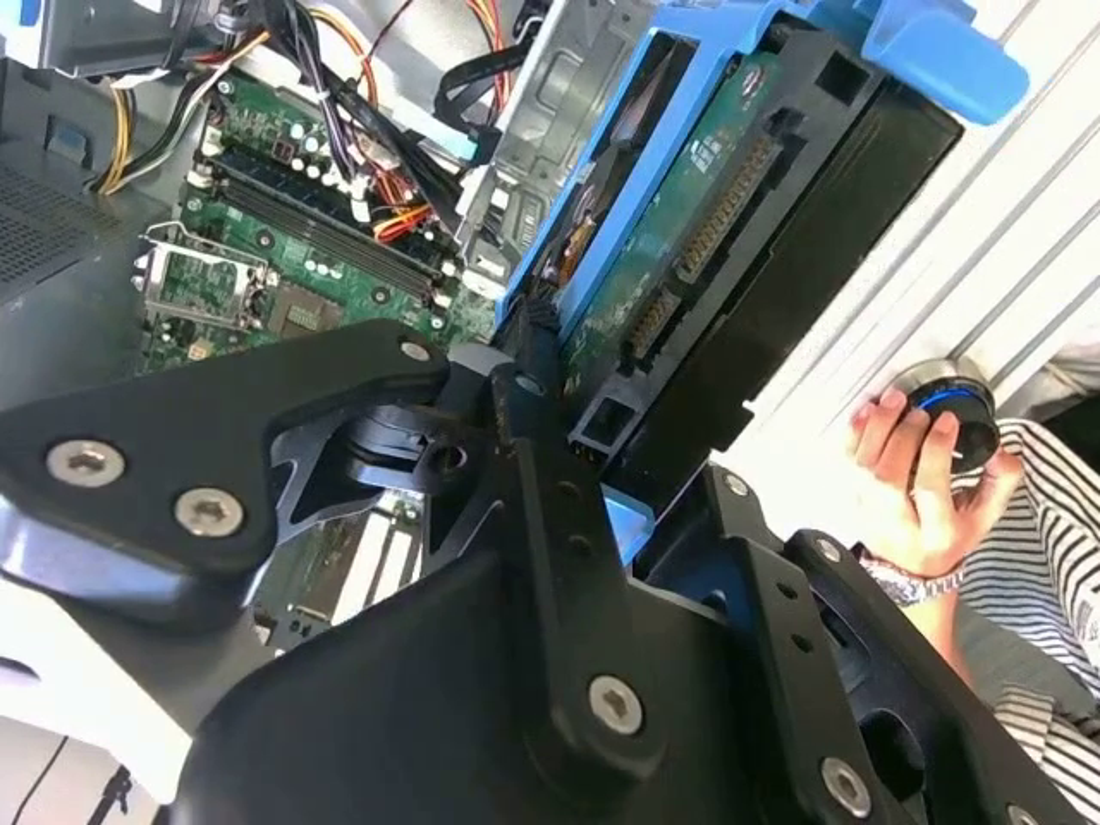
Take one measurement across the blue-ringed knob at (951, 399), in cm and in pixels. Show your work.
Physical span ≈ 7.1 cm
Opposite edges: (925, 362), (990, 455)
Span in pixels = √((990 − 925)² + (455 − 362)²) = 113 px
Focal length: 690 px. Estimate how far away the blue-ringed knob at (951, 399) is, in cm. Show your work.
Distance = focal length × physical span / span in pixels = 690 × 7.1 / 113 = 43.4 cm
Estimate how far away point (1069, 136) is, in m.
0.383
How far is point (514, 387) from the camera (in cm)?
12.2
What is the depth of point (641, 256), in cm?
12.3
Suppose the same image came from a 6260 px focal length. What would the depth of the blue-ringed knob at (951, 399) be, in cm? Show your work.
Distance = focal length × physical span / span in pixels = 6260 × 7.1 / 113 = 393.3 cm
